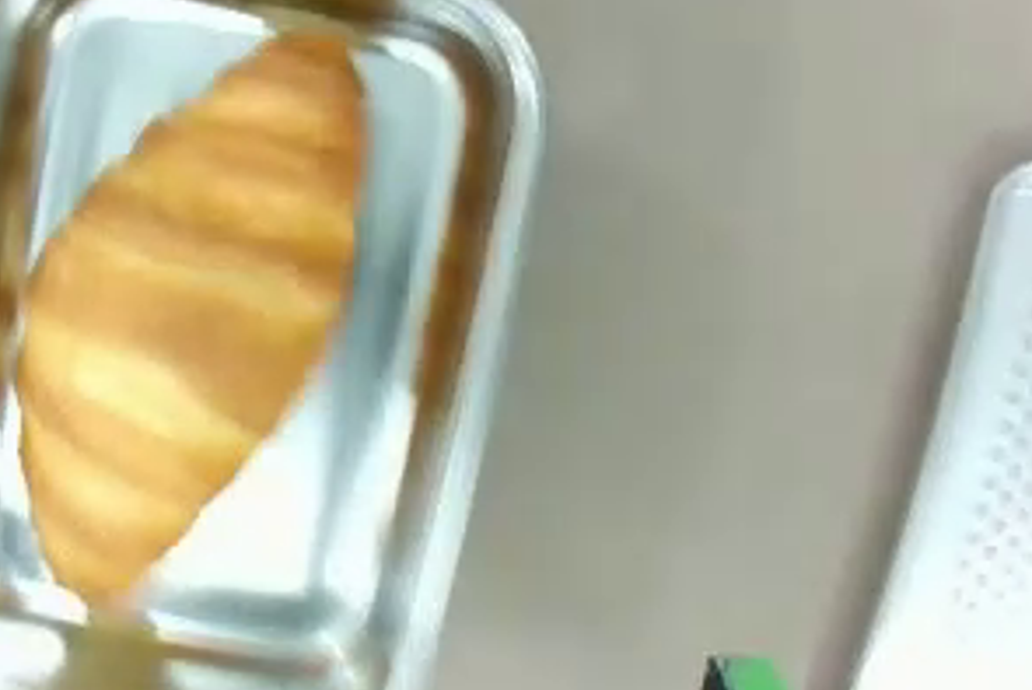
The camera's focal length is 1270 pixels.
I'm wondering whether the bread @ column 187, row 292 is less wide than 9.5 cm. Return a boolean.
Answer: True
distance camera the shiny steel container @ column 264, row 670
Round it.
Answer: Its depth is about 32 cm.
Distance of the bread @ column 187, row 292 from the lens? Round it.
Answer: That's 27 cm.
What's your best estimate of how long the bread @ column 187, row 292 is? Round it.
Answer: Somewhere around 12 cm.
